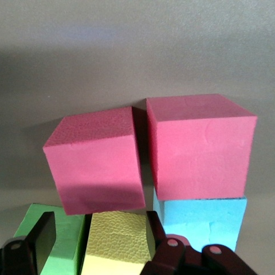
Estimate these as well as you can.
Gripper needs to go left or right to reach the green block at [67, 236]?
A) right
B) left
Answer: B)
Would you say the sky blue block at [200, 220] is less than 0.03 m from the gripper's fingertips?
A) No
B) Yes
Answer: A)
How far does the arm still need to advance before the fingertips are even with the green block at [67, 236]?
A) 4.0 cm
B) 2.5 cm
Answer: A)
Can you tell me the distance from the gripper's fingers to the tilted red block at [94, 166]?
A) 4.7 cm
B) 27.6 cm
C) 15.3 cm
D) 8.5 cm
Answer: A)
